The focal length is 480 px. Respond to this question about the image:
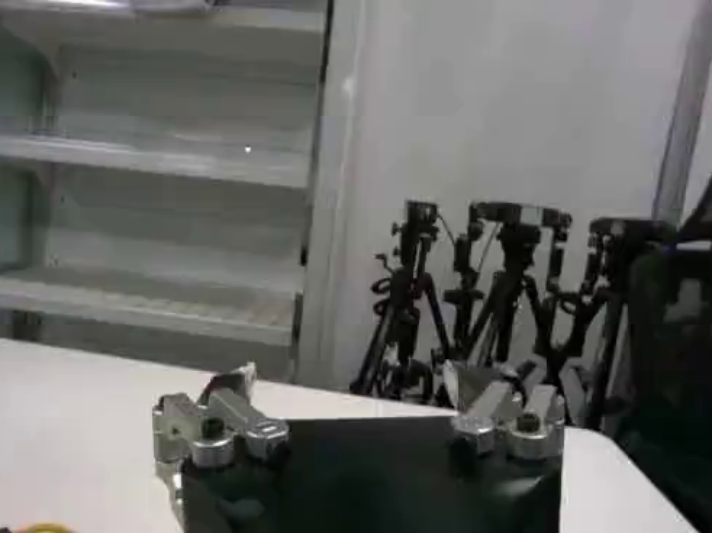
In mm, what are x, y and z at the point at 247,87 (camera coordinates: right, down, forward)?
(-328, -537, 1444)

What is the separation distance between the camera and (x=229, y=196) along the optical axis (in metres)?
1.445

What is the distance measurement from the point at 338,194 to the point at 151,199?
575 millimetres

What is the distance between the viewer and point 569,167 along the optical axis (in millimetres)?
1572

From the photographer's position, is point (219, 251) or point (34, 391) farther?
point (219, 251)

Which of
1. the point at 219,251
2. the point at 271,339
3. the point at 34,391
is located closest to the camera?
the point at 34,391

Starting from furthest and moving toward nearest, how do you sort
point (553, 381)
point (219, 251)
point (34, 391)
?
1. point (219, 251)
2. point (553, 381)
3. point (34, 391)

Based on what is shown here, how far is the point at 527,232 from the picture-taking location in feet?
3.926

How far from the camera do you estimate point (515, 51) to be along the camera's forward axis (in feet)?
5.035

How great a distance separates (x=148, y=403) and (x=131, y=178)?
112.3cm

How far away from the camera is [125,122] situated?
146.5 centimetres

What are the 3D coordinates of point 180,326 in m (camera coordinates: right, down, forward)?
(-0.403, 0.138, 1.088)

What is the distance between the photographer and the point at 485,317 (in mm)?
1220

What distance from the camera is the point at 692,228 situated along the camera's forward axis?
32.36 inches

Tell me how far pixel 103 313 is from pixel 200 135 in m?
0.636

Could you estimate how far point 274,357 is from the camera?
145.2 cm

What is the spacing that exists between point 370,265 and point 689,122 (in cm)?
110.1

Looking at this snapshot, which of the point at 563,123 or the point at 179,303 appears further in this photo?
the point at 563,123

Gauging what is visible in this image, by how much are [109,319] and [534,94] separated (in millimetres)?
1399

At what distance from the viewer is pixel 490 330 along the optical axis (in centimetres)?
122.7

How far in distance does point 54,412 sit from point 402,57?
1413 mm

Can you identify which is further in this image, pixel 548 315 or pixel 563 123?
pixel 563 123

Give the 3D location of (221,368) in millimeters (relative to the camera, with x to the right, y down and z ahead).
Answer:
(-419, 317, 1473)
